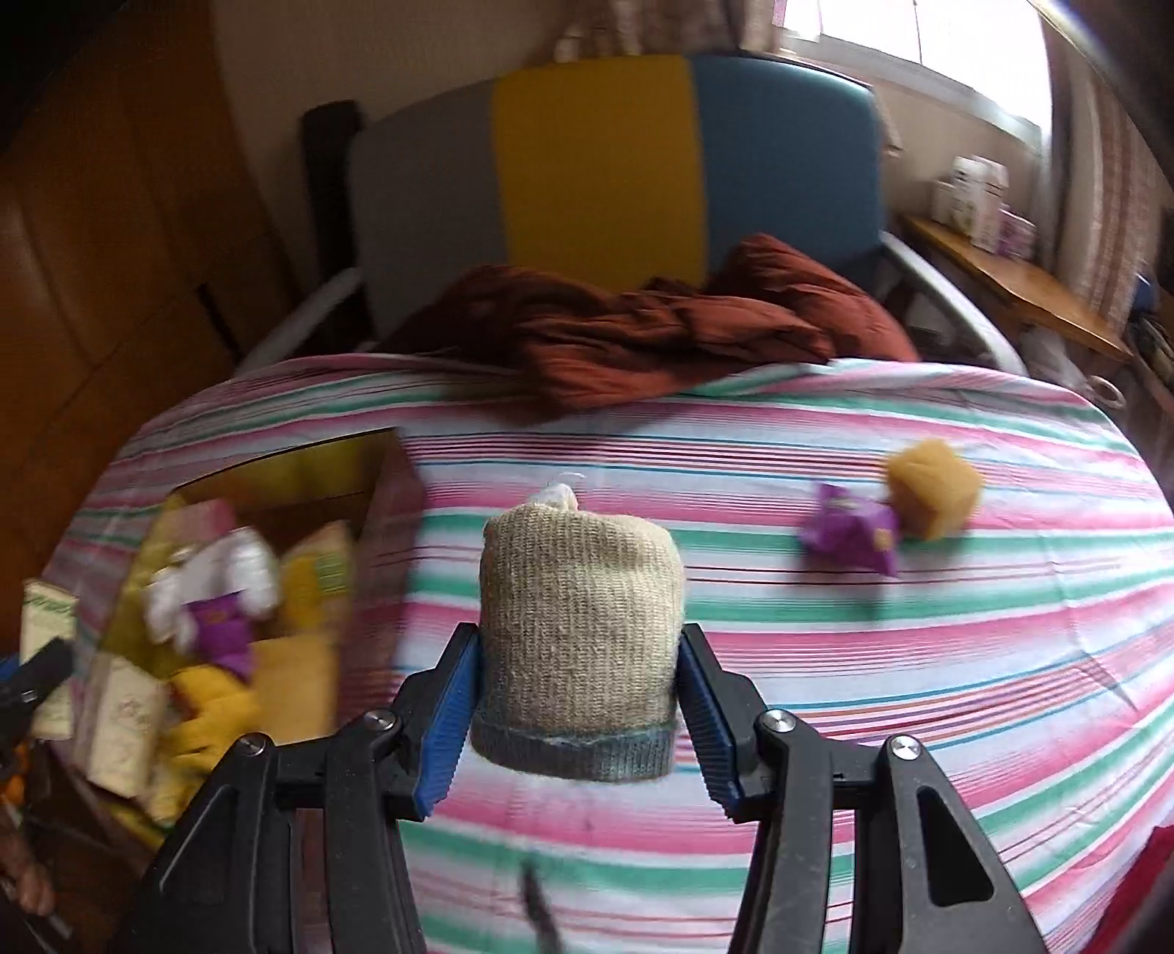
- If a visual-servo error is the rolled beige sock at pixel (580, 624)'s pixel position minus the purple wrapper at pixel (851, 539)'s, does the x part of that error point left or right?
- left
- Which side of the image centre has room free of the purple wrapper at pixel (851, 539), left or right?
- left
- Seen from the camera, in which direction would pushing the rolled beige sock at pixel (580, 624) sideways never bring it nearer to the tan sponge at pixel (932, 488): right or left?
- left
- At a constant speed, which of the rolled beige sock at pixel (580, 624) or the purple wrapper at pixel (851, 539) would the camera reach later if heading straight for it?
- the purple wrapper
